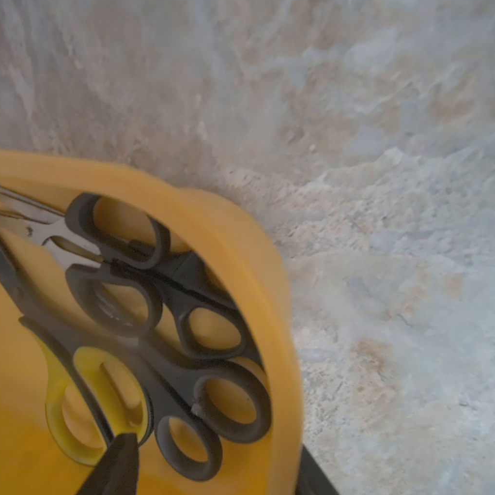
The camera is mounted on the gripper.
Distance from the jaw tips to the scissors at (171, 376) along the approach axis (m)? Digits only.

0.05

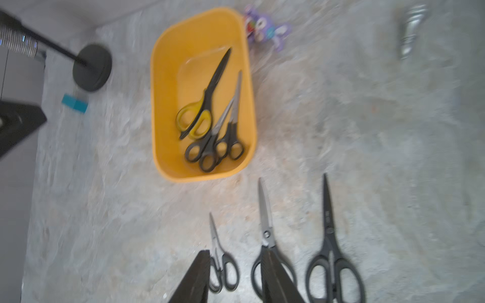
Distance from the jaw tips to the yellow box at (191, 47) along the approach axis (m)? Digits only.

0.33

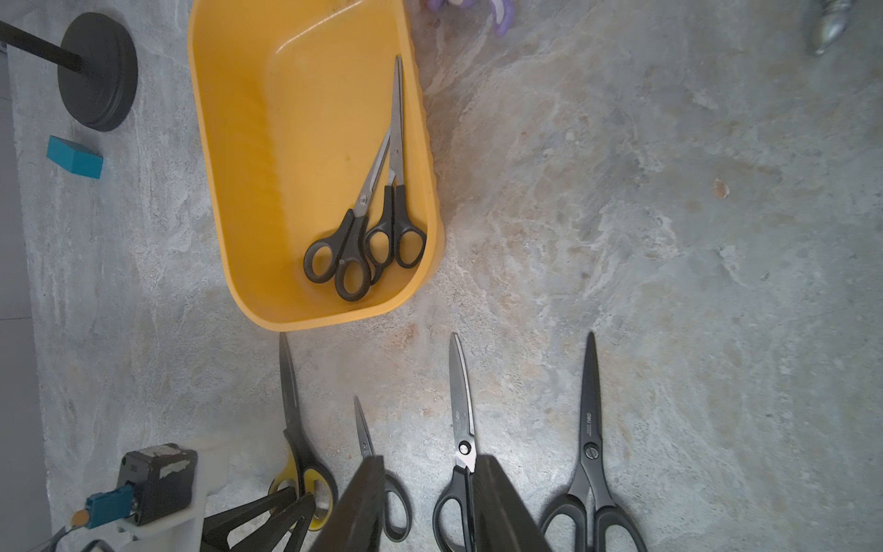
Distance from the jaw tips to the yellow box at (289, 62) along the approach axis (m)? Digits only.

0.27

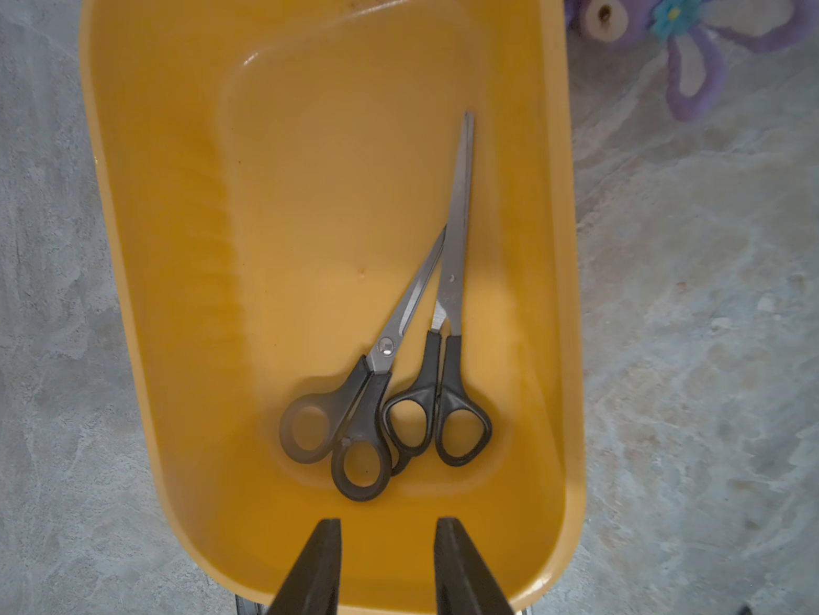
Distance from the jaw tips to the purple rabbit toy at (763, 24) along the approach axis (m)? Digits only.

0.08

